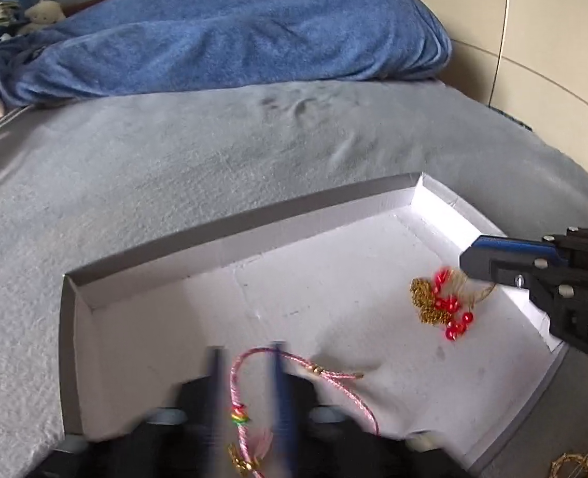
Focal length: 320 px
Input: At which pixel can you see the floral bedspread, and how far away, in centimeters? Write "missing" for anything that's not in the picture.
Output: missing
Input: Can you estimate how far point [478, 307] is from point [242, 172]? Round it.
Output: 25cm
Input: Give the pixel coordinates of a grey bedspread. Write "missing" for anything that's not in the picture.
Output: [93, 184]
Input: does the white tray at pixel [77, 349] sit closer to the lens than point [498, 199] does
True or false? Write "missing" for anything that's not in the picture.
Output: true
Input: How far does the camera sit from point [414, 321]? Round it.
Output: 19cm
